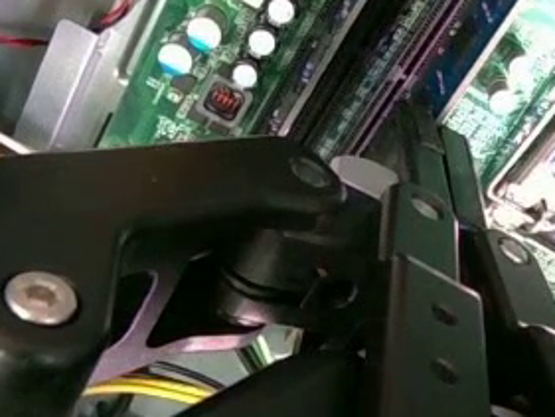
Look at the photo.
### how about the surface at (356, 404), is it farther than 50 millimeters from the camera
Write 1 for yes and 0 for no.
1

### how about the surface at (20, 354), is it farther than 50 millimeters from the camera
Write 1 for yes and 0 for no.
1

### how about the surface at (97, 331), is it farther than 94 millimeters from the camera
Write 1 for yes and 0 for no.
0

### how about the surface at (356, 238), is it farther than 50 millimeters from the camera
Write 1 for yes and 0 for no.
1

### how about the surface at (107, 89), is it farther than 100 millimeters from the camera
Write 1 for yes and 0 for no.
1

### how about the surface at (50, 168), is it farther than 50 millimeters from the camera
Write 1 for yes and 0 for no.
1

